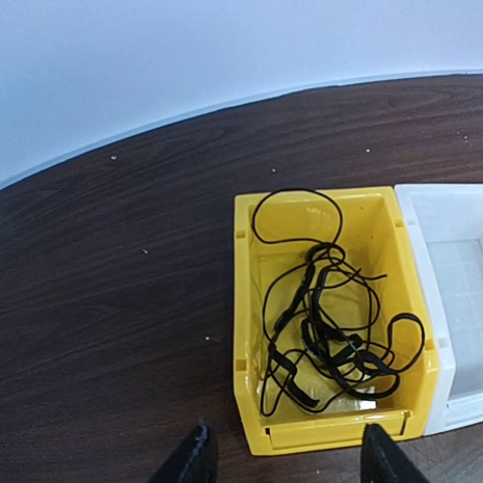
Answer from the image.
gripper left of the yellow plastic bin at <374, 236>? (yes/no) Yes
fingertips short of the yellow plastic bin at <374, 236> after moving the gripper 12 inches forward? (yes/no) No
